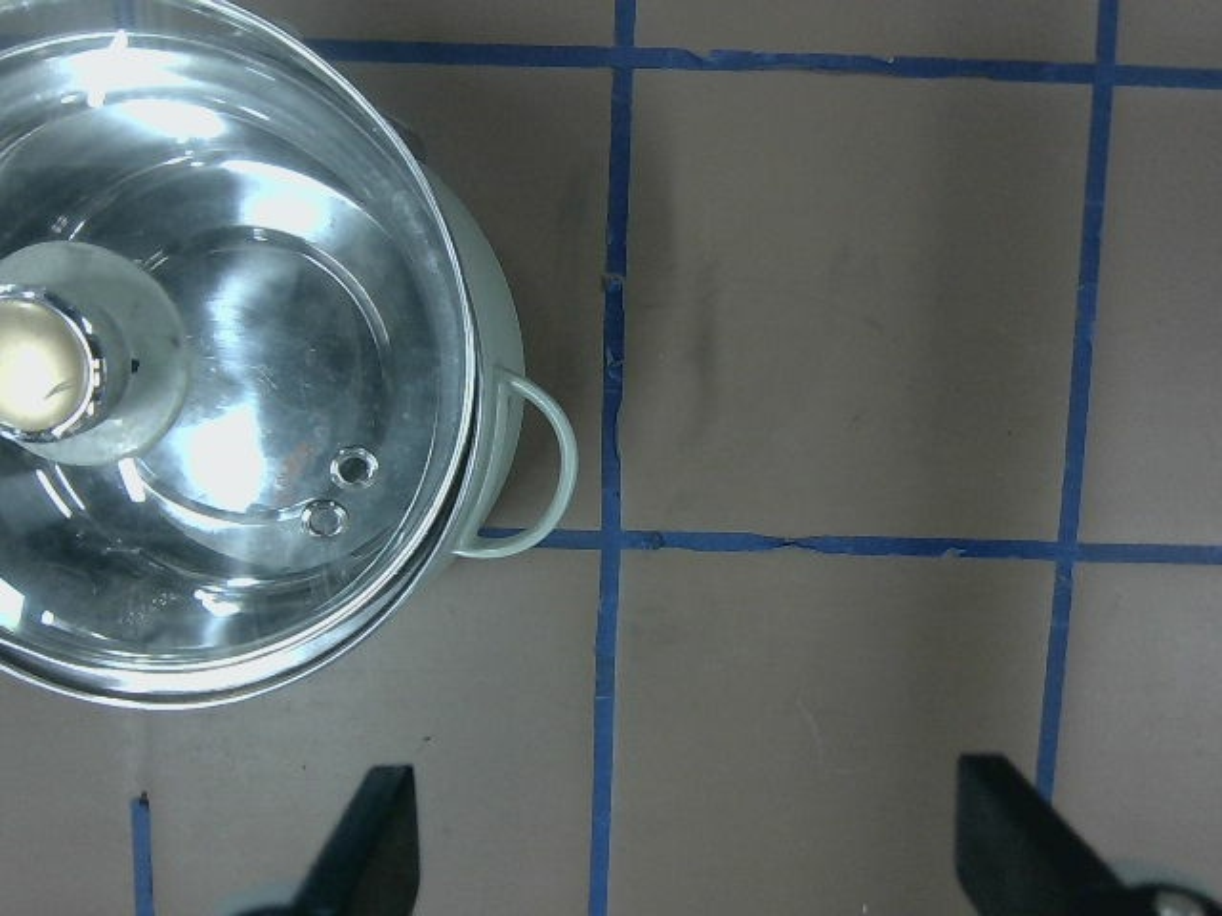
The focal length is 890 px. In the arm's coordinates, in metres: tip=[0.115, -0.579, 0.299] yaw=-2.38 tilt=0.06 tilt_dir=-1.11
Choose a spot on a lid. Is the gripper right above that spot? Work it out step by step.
Lid: pixel (239, 334)
Going straight down, the gripper lands at: (633, 547)
Error right in the picture ≈ -0.179 m
Error up in the picture ≈ 0.110 m
Picture right, in the arm's axes = (cos(yaw), sin(yaw)) = (cos(-2.38), sin(-2.38)) = (-0.724, -0.690)
Picture up, in the arm's axes = (-sin(yaw), cos(yaw)) = (0.690, -0.724)
Move = error right × picture right + error up × picture up = -0.179 × (-0.724, -0.690) + 0.110 × (0.690, -0.724) = (0.205, 0.044) m
New position = tip + move = (0.115, -0.579) + (0.205, 0.044) = (0.320, -0.535) m
Distance to move = √(0.205² + 0.044²) = 0.210 m
Lined up (within 0.02 m)? 0.210 ≥ 0.02, so no
